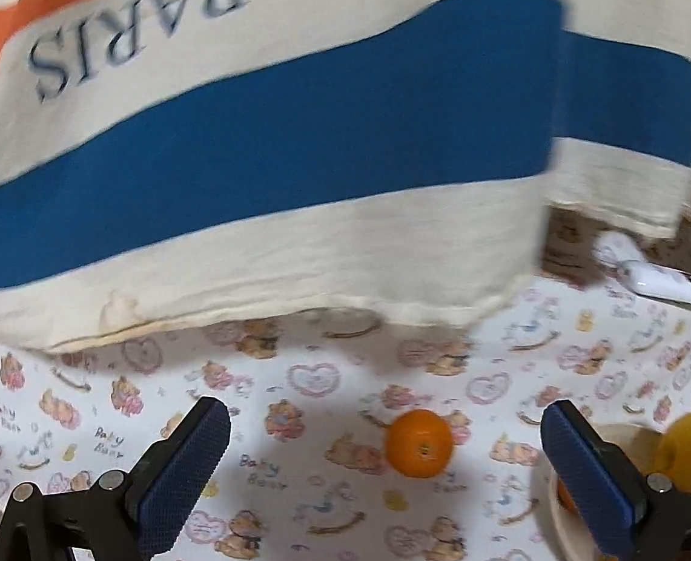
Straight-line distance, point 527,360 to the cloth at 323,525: 188 mm.
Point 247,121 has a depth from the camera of 141 mm.
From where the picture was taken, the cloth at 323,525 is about 203 mm away.
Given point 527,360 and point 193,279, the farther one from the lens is point 527,360.
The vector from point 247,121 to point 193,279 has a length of 74 mm.
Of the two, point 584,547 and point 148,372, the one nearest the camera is point 584,547.
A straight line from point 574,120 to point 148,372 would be 329 mm long.
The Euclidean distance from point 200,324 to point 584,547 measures 282 mm.
